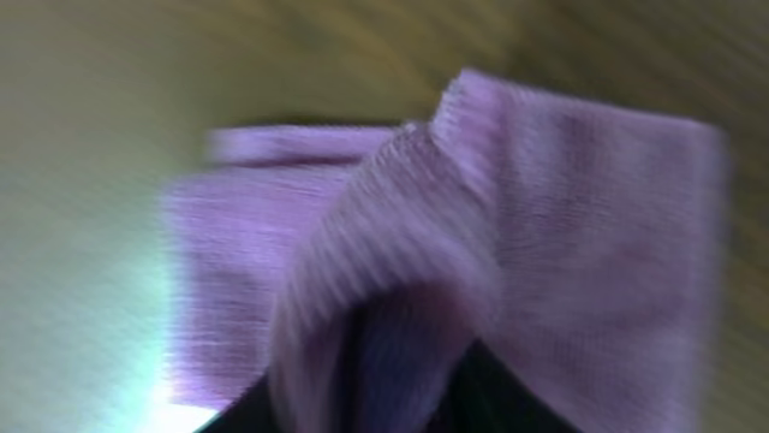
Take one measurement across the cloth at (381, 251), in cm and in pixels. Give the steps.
Real size ≈ 20.2 cm
Endpoints: (177, 251), (716, 251)
Apparent size = 716 - 177 = 539 px
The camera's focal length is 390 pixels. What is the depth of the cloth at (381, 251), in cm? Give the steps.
Distance from the camera = focal length * real size / apparent size = 390 * 20.2 / 539 = 14.6 cm
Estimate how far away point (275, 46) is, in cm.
14.3
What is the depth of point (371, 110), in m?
0.145
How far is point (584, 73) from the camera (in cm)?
14.5
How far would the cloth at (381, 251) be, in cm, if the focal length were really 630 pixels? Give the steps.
Distance from the camera = focal length * real size / apparent size = 630 * 20.2 / 539 = 23.6 cm
